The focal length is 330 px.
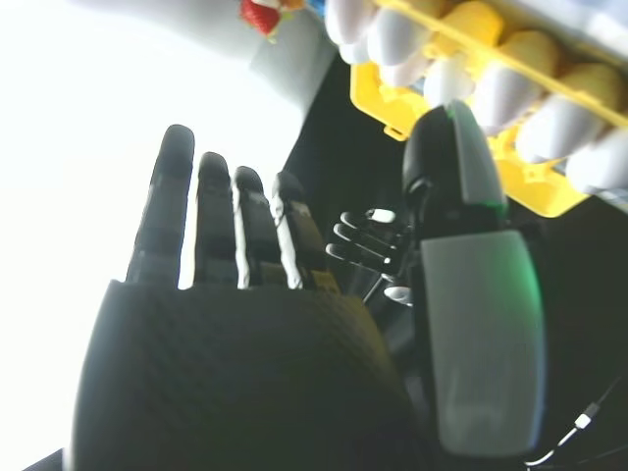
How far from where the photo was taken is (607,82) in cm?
19.7

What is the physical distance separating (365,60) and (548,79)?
15.4cm

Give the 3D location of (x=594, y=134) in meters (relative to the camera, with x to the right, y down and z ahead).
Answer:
(0.179, -0.082, 0.210)

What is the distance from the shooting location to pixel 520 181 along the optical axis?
36.3 centimetres

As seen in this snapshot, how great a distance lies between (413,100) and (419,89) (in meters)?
0.022

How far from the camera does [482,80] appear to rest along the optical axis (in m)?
0.229

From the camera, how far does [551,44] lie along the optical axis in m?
0.207

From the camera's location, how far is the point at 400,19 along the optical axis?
0.752ft

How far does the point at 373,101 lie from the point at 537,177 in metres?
0.209

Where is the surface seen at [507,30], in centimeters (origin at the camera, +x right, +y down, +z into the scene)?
(12.9, -16.0, 22.3)

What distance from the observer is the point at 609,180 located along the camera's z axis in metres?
0.220

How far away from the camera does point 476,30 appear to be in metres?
0.214

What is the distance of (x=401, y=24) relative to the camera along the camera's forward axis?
23.1cm

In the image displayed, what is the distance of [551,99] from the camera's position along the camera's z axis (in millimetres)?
211

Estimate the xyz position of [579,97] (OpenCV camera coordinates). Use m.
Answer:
(0.159, -0.100, 0.197)
